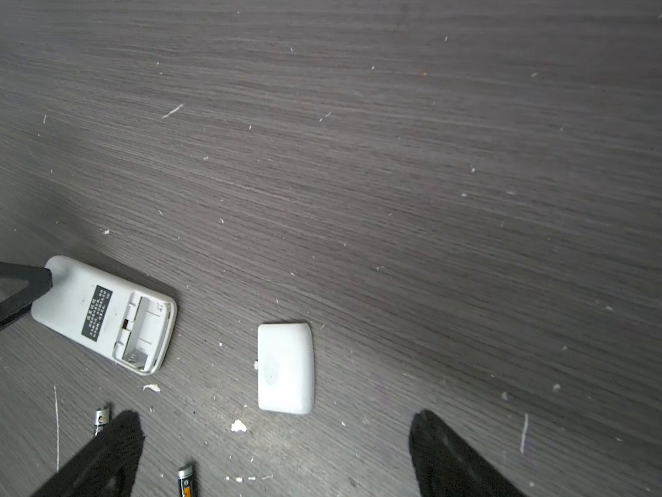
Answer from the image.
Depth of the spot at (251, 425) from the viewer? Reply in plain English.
From the viewpoint of this photo, the spot at (251, 425) is 0.190 metres away.

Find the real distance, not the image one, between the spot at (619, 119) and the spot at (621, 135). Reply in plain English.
The direct distance between the spot at (619, 119) and the spot at (621, 135) works out to 0.008 metres.

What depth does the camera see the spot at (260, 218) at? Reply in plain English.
The distance from the camera to the spot at (260, 218) is 0.214 metres.

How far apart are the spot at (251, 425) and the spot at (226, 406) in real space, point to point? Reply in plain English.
Measured point to point, the spot at (251, 425) and the spot at (226, 406) are 0.021 metres apart.

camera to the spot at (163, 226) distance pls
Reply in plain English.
As far as I can tell, the spot at (163, 226) is 0.233 metres from the camera.

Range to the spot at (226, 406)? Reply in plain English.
The depth at the spot at (226, 406) is 0.195 metres.

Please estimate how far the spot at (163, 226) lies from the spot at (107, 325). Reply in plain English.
As the crow flies, the spot at (163, 226) to the spot at (107, 325) is 0.081 metres.

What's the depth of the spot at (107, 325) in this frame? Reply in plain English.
The distance from the camera to the spot at (107, 325) is 0.207 metres.

